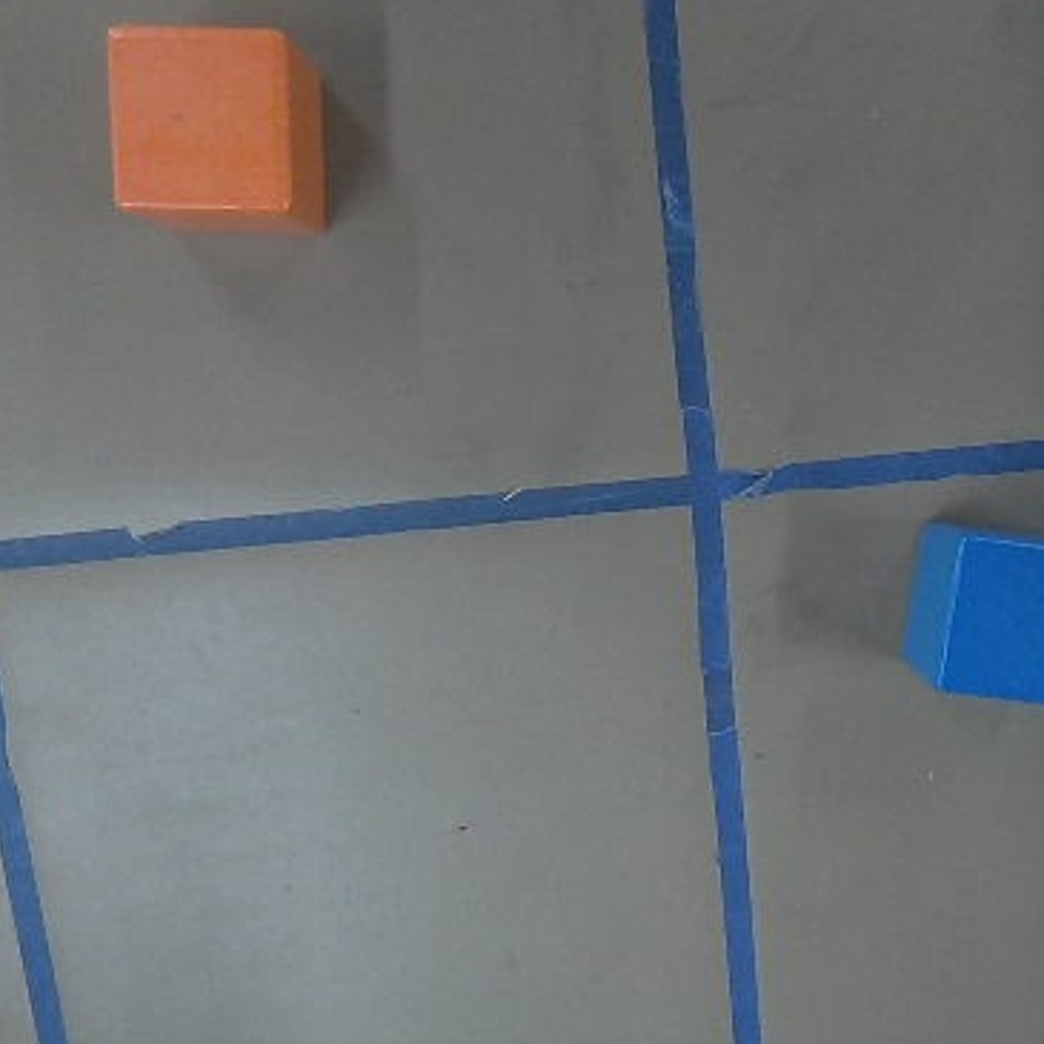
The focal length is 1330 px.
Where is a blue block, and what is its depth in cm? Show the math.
Pixel: (1011, 610)
Edges: (995, 696), (1021, 538)
Span in the image = sqrt((1021 - 995)**2 + (696 - 538)**2) = 160 px
Actual span ~ 4.9 cm
Distance = focal length * actual span / span in the image = 1330 * 4.9 / 160 = 40.7 cm
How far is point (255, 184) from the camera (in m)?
0.376
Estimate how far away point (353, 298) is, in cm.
42.8
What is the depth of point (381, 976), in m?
0.473
